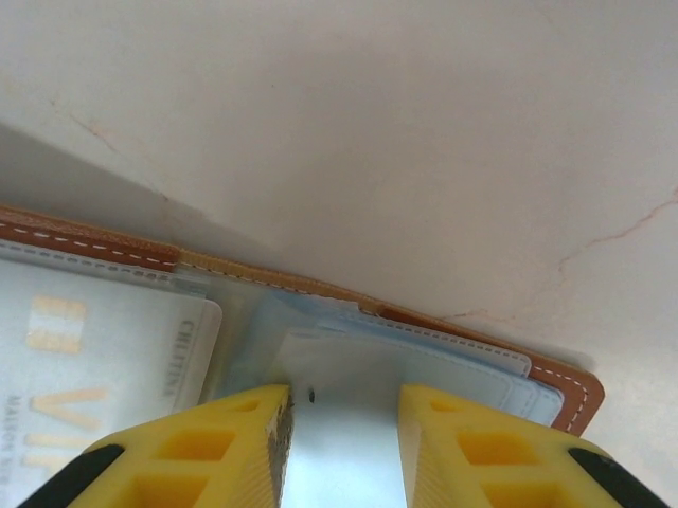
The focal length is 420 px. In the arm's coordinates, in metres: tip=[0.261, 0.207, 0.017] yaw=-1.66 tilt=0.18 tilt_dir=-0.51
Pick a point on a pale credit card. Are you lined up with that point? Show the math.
Pale credit card: at (344, 450)
Going straight down, the gripper lands at: (342, 402)
Gap right in the image ≈ 0.001 m
Gap up in the image ≈ -0.012 m
Image right, in the arm's axes = (cos(yaw), sin(yaw)) = (cos(-1.66), sin(-1.66)) = (-0.089, -0.996)
Image up, in the arm's axes = (-sin(yaw), cos(yaw)) = (0.996, -0.089)
Move = gap right × image right + gap up × image up = 0.001 × (-0.089, -0.996) + (-0.012) × (0.996, -0.089) = (-0.012, 0.000) m
Goal = tip + move = (0.261, 0.207) + (-0.012, 0.000) = (0.249, 0.207) m
Length of the move = √((-0.012)² + 0.000²) = 0.012 m
Lined up (within 0.02 m)? 0.012 < 0.02, so yes
